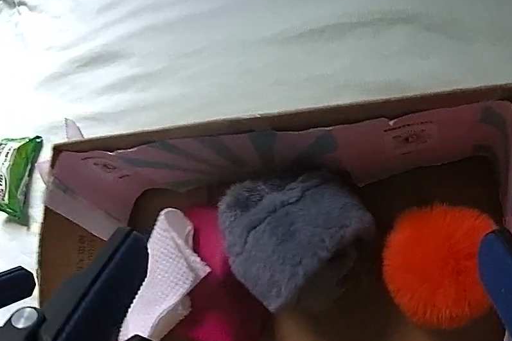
Prompt: Out of the light grey cloth at [281, 228] and the green packet, which is closer in? Answer in a sentence.
Response: Checking the light grey cloth at [281, 228] against the green packet, the one with less depth is the light grey cloth.

Prompt: the light grey cloth at [281, 228] how wide
Answer in a sentence.
Response: The light grey cloth at [281, 228] is approximately 8.0 cm in width.

Prompt: Estimate how far the light grey cloth at [281, 228] lies from the orange pompom at [431, 275] in the physical scene. Answer in a sentence.
Response: From the orange pompom at [431, 275] to the light grey cloth at [281, 228] it is 8.3 cm.

